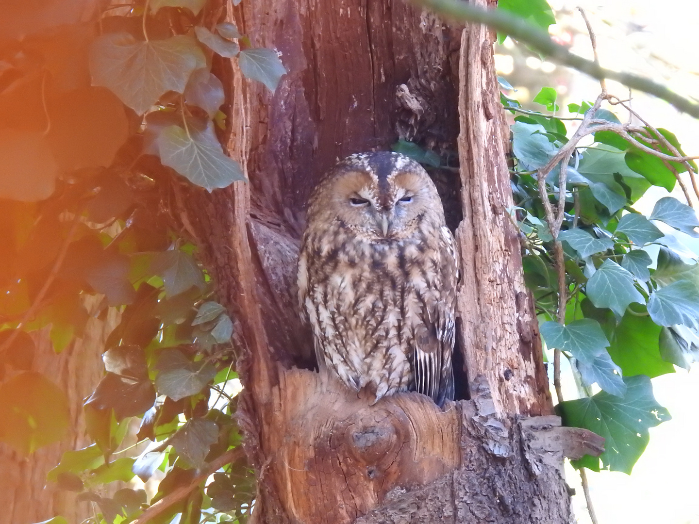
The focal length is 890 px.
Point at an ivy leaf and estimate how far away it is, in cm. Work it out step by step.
Position in the image: (144, 66)
Edges: (91, 69), (206, 63)
Apparent size = sqrt((206 - 91)^2 + (69 - 63)^2) = 115 px
True size: about 11.7 cm
Distance = focal length * true size / apparent size = 890 * 11.7 / 115 = 90.5 cm
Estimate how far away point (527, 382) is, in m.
1.073
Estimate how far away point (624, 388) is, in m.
1.044
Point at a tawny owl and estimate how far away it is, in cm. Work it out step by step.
Position in the image: (380, 278)
Edges: (363, 154), (395, 391)
Apparent size = sqrt((395 - 363)^2 + (391 - 154)^2) = 239 px
True size: about 31.4 cm
Distance = focal length * true size / apparent size = 890 * 31.4 / 239 = 116.9 cm
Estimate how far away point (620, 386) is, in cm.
104.3
